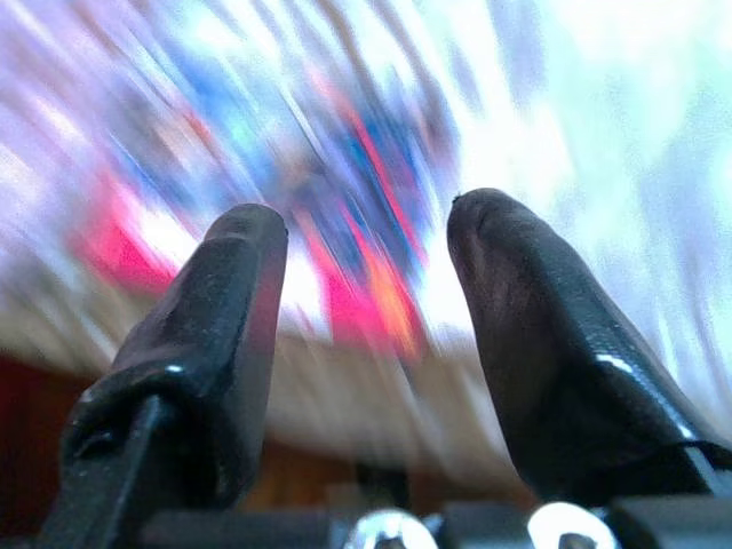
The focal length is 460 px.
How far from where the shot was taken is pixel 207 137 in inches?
10.81

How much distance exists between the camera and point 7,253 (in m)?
0.280

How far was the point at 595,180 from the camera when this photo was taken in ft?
0.898

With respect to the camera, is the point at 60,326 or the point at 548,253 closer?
the point at 548,253

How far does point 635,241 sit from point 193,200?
0.263 metres

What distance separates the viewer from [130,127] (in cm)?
27.7

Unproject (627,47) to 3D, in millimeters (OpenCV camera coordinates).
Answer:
(164, -138, 284)

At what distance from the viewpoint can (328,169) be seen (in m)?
0.268

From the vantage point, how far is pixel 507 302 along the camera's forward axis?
73 millimetres

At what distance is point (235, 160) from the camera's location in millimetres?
272

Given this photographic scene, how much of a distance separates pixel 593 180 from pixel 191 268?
0.879 feet

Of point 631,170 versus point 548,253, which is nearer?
point 548,253

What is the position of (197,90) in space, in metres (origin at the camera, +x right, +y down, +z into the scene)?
(-0.103, -0.108, 0.279)

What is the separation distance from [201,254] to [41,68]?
11.34 inches

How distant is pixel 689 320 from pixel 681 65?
15.7 centimetres

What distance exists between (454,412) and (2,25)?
0.358 m

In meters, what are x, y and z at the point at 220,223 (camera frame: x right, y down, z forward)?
(-0.026, -0.008, 0.082)

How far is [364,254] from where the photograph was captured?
261 millimetres

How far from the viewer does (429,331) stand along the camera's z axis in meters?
0.265

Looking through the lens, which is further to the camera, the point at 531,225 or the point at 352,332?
the point at 352,332

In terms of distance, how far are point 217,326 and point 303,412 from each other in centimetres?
26.8
